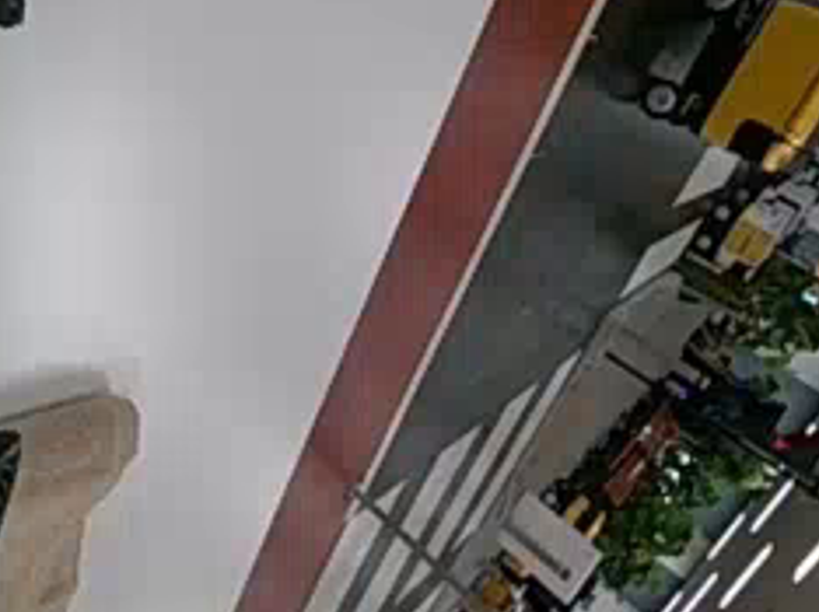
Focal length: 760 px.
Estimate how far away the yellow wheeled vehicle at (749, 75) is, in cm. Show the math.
Actual size ≈ 70.4 cm
Endpoints: (715, 146), (786, 1)
Size in pixels = √((786 - 715)² + (146 - 1)²) = 161 px
Depth = focal length × actual size / size in pixels = 760 × 70.4 / 161 = 332.3 cm
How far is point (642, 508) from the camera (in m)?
8.701
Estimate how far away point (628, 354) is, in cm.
741.3
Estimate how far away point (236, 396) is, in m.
0.524
